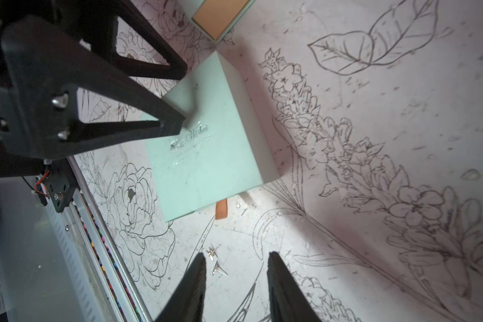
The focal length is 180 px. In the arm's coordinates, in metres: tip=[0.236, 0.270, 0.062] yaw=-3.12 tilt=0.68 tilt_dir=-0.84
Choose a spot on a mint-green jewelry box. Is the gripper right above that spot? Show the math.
Mint-green jewelry box: pixel (205, 157)
Spot straight below the gripper: (269, 230)
Gap right in the picture: about -0.034 m
Gap up in the picture: about 0.053 m
Picture right, in the arm's axes = (cos(yaw), sin(yaw)) = (cos(-3.12), sin(-3.12)) = (-1.000, -0.022)
Picture up, in the arm's axes = (-sin(yaw), cos(yaw)) = (0.022, -1.000)
Move = gap right * picture right + gap up * picture up = -0.034 * (-1.000, -0.022) + 0.053 * (0.022, -1.000) = (0.035, -0.052) m
New position = tip + move = (0.236, 0.270) + (0.035, -0.052) = (0.271, 0.218) m
Distance to move = sqrt(0.035^2 + (-0.052)^2) = 0.063 m
Lined up (within 0.02 m)? 0.063 >= 0.02, so no
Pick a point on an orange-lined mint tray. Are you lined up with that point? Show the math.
Orange-lined mint tray: pixel (219, 17)
Spot straight below the gripper: (269, 230)
Gap right in the picture: about -0.034 m
Gap up in the picture: about 0.158 m
Picture right, in the arm's axes = (cos(yaw), sin(yaw)) = (cos(-3.12), sin(-3.12)) = (-1.000, -0.022)
Picture up, in the arm's axes = (-sin(yaw), cos(yaw)) = (0.022, -1.000)
Move = gap right * picture right + gap up * picture up = -0.034 * (-1.000, -0.022) + 0.158 * (0.022, -1.000) = (0.037, -0.157) m
New position = tip + move = (0.236, 0.270) + (0.037, -0.157) = (0.273, 0.113) m
Distance to move = sqrt(0.037^2 + (-0.157)^2) = 0.161 m
Lined up (within 0.02 m)? 0.161 >= 0.02, so no
